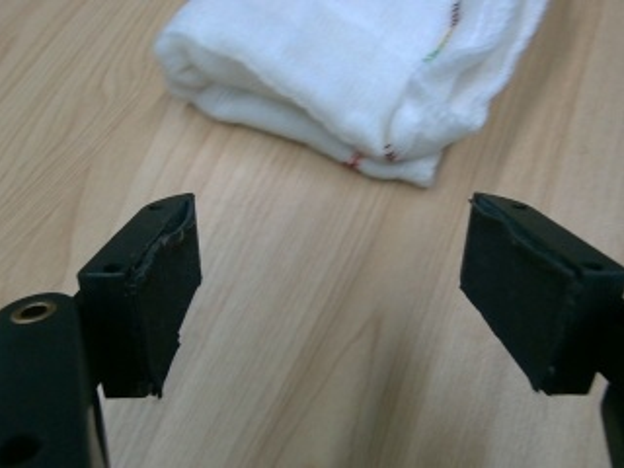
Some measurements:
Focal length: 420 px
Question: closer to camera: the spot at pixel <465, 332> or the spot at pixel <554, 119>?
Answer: The spot at pixel <465, 332>.

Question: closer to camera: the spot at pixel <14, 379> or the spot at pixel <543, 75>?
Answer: The spot at pixel <14, 379>.

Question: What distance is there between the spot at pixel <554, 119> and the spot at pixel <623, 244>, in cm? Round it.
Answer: Around 6 centimetres.

